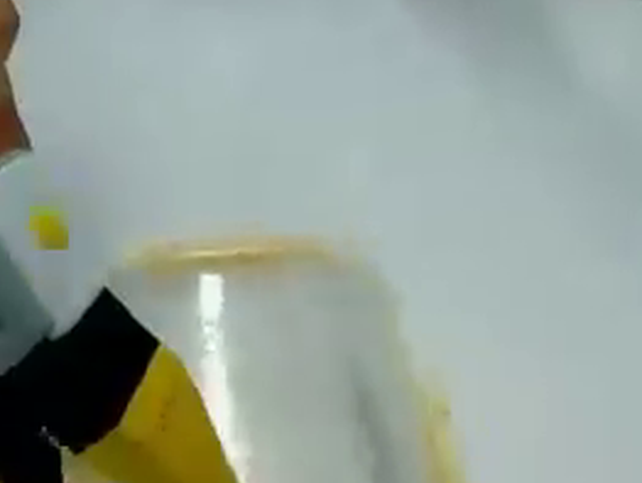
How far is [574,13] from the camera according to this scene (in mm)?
548

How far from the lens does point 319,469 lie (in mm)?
205

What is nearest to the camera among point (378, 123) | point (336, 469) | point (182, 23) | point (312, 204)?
point (336, 469)

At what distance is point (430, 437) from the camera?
0.218m

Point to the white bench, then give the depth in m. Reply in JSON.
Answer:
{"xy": [638, 163], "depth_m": 0.374}

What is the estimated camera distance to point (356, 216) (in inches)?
11.42

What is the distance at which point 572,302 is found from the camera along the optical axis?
27.5 cm

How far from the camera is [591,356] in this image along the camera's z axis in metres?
0.255

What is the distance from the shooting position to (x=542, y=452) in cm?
21.8

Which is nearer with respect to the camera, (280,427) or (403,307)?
(280,427)

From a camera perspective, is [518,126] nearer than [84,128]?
No

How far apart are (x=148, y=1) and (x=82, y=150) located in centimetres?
19.9

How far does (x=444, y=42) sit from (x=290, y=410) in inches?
13.65

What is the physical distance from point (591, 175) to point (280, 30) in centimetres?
26.8

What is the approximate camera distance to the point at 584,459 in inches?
8.55

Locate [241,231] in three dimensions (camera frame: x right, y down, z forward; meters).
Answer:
(-0.042, -0.006, 0.274)

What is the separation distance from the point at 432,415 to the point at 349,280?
80mm

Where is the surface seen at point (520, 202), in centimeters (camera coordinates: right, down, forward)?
(12.8, -2.8, 31.8)
